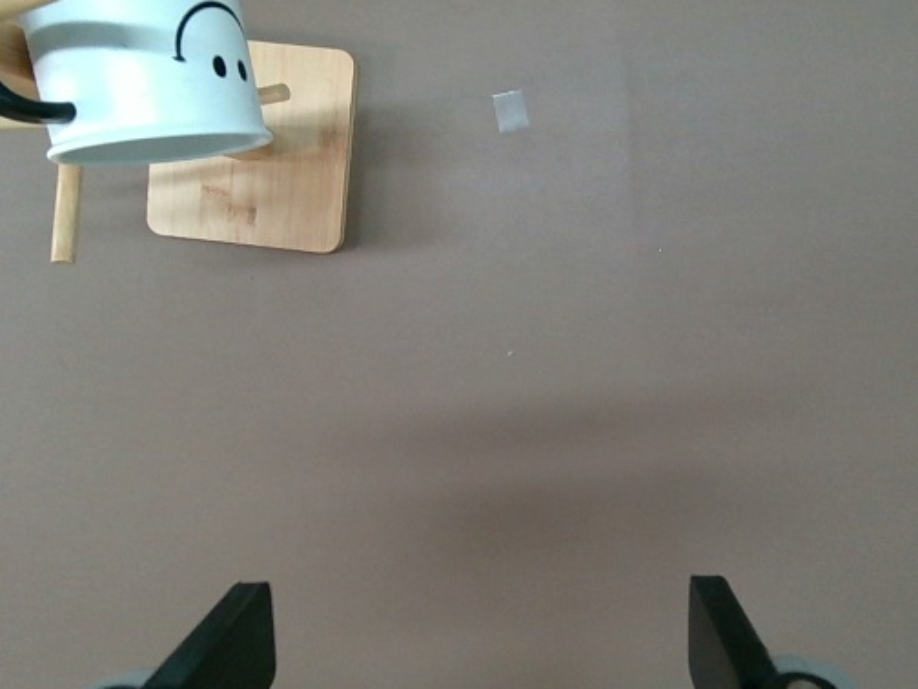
gripper tip distance to the cup located at 133,44 ... 10 inches
